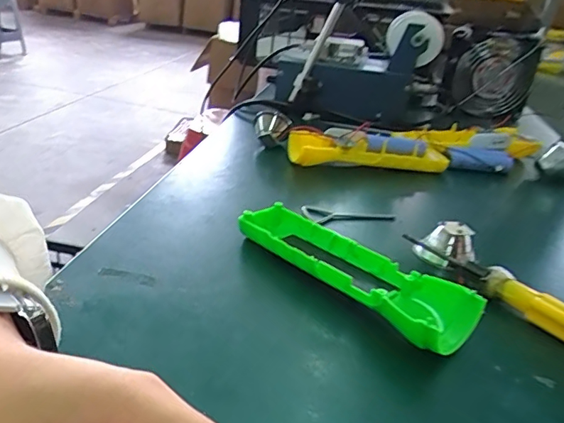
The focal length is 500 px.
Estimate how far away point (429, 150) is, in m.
0.53
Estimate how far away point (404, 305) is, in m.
0.31
